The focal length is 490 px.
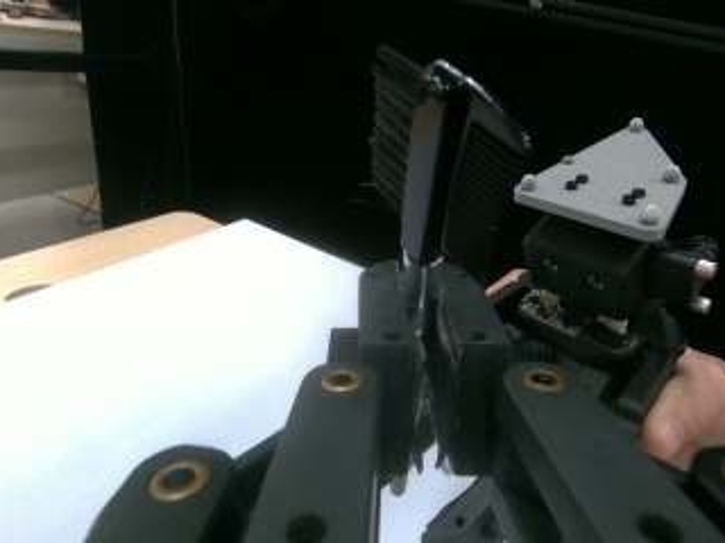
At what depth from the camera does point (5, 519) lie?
0.239 metres

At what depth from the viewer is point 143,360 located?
356mm

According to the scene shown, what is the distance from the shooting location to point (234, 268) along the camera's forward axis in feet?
1.646

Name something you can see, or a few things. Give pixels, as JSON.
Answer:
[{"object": "black brush", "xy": [447, 170]}]

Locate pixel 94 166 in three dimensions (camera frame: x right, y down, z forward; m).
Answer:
(-0.902, -0.355, 1.655)

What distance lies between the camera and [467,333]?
0.080 metres

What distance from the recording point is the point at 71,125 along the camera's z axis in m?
1.521

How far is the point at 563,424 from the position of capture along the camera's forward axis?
6.2 cm

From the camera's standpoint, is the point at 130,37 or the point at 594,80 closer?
the point at 594,80

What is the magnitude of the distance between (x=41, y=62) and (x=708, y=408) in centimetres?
123.6

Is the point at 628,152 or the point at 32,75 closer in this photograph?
the point at 628,152

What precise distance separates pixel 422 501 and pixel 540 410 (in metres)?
0.262

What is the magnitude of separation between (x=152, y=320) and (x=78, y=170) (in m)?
1.473

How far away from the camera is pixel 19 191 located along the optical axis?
57.85 inches

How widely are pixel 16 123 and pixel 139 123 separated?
1.386ft

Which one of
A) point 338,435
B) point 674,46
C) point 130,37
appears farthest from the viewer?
point 130,37

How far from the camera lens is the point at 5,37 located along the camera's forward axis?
116.3 centimetres

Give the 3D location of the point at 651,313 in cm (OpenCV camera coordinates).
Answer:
(11.6, 1.7, 19.5)
